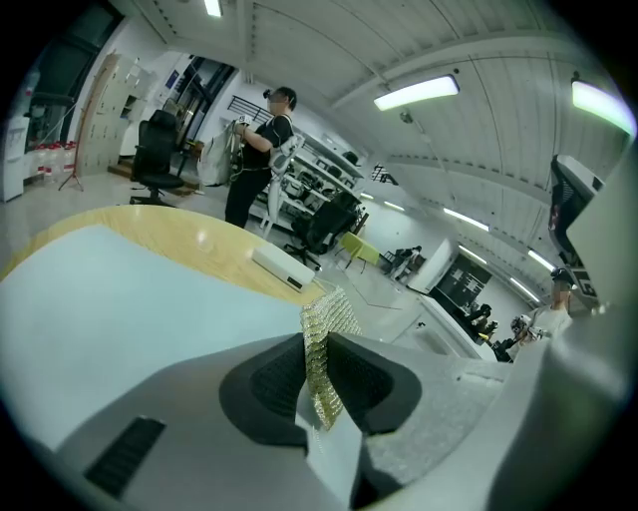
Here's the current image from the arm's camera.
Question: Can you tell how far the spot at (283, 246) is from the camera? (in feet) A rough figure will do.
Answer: Maybe 8 ft.

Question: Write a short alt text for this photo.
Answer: Fisheye view from a gripper pinching a shiny, textured strip in a bright workshop-like room.

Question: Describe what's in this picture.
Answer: Black gripper jaws hold a glittery piece of material near a table with a wood-coloured edge, while people stand in a large room with office chairs, shelves and bright ceiling lights.

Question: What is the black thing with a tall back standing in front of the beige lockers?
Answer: It is an office chair.

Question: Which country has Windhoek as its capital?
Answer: Namibia

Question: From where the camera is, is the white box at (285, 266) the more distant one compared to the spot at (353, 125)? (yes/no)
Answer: No

